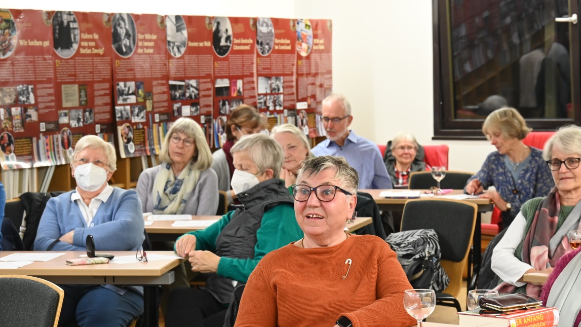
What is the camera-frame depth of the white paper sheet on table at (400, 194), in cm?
664.5
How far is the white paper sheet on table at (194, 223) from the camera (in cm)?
547.7
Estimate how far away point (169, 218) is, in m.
5.777
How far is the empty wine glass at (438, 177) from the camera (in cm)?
680.1
